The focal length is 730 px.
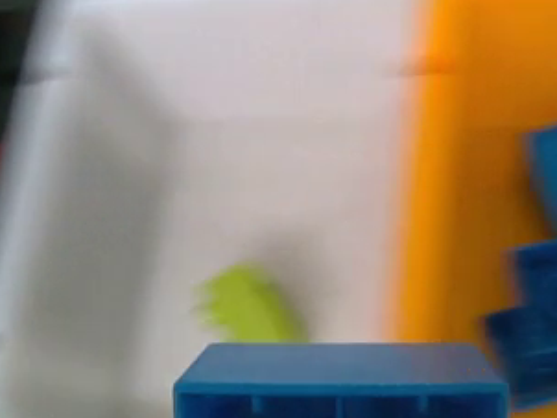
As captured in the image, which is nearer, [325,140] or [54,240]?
[54,240]

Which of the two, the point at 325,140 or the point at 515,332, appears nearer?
the point at 515,332

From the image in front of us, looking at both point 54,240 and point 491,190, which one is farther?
point 491,190

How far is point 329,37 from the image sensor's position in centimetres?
24.2

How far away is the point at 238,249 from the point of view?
28.3 centimetres

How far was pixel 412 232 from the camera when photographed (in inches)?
7.23

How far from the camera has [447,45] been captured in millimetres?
202

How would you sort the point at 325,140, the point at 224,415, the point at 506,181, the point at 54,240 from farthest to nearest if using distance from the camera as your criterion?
the point at 325,140, the point at 506,181, the point at 54,240, the point at 224,415

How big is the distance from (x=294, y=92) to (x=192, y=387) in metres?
0.221

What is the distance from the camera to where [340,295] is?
265 millimetres

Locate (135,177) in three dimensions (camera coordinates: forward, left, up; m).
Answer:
(0.270, 0.051, 0.011)

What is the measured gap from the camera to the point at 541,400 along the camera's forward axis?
0.210 m

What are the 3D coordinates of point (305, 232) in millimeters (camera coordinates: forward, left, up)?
(278, -11, -10)

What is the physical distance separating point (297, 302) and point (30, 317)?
0.096 metres

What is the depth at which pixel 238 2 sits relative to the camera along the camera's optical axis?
23.5 centimetres

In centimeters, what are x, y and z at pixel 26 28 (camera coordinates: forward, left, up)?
(25.0, 8.2, 5.9)

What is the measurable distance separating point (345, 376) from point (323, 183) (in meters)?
0.221

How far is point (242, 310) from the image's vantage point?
23.8cm

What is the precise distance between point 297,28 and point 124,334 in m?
0.123

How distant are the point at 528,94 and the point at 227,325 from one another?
0.128 meters

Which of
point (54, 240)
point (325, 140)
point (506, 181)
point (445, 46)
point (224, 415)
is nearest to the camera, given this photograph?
point (224, 415)

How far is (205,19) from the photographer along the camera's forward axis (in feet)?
0.804

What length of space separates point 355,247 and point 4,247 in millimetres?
121
